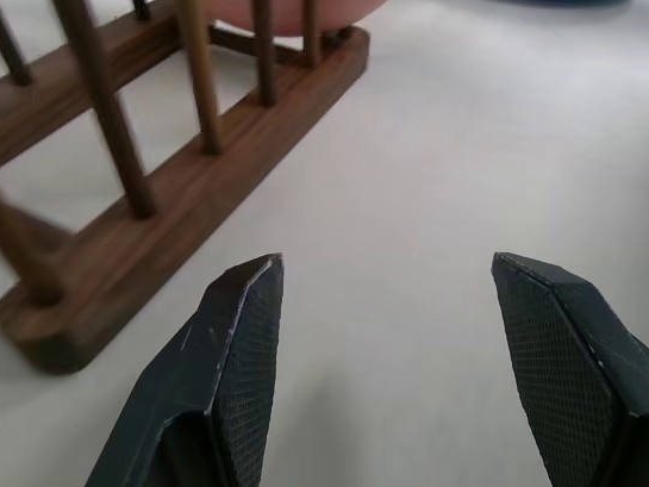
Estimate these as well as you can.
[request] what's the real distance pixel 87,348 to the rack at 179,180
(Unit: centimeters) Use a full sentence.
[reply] In the real scene, pixel 87,348 and the rack at 179,180 are separated by 6.0 cm, point to point.
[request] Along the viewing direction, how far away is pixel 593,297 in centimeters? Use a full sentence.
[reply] From the viewpoint of this photo, pixel 593,297 is 7.2 cm away.
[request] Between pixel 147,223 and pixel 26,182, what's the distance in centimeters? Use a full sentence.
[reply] Measured point to point, pixel 147,223 and pixel 26,182 are 7.6 cm apart.
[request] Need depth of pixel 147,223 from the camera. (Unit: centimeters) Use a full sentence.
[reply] In camera coordinates, pixel 147,223 has a depth of 14.6 cm.
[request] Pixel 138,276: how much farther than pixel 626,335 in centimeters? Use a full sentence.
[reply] Measured from the camera, pixel 138,276 sits behind pixel 626,335 by 7.3 cm.
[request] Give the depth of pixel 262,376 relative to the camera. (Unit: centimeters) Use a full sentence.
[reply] Relative to the camera, pixel 262,376 sits at a depth of 8.2 cm.
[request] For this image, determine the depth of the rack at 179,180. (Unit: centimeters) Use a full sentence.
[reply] Measured from the camera, the rack at 179,180 is 15.9 cm away.
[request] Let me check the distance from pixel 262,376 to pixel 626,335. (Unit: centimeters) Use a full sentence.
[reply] Pixel 262,376 and pixel 626,335 sit about 5.7 cm from each other.
